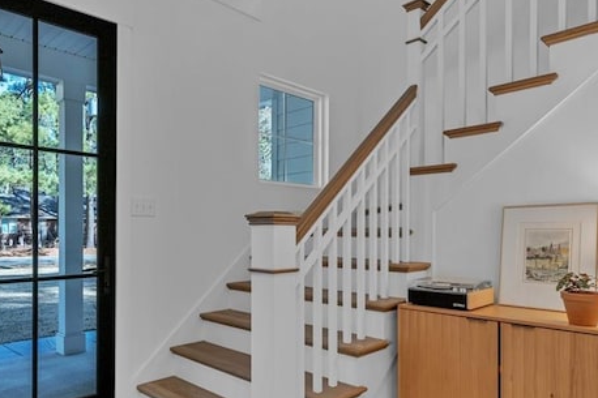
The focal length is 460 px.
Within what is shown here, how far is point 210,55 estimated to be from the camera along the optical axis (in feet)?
10.1

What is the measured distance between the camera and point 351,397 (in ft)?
6.59

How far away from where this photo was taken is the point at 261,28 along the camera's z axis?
135 inches

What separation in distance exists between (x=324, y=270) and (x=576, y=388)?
4.77 feet

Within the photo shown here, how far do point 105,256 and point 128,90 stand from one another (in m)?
0.94

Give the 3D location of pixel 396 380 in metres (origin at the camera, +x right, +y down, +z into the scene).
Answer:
(0.49, 0.93, 2.38)

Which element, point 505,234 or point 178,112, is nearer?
point 505,234

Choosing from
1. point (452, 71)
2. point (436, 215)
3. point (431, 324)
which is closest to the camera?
point (431, 324)

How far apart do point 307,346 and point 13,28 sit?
2.14 meters

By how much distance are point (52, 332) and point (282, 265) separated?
1369mm

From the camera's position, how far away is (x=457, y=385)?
2.11 m

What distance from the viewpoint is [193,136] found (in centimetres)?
293

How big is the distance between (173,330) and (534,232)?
80.1 inches

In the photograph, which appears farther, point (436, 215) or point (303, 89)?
point (303, 89)

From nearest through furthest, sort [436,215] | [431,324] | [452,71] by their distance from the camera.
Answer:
[431,324], [436,215], [452,71]

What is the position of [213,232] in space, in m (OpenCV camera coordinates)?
(-0.57, 0.23, 3.03)

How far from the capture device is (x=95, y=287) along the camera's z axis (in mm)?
2423

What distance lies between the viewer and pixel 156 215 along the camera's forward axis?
2687 mm

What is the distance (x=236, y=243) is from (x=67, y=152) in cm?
127

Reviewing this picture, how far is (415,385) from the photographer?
223 cm

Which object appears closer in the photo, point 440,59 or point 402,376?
point 402,376

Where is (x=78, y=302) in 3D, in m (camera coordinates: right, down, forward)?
(-1.19, 0.56, 2.38)

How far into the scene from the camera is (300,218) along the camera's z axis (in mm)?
1923
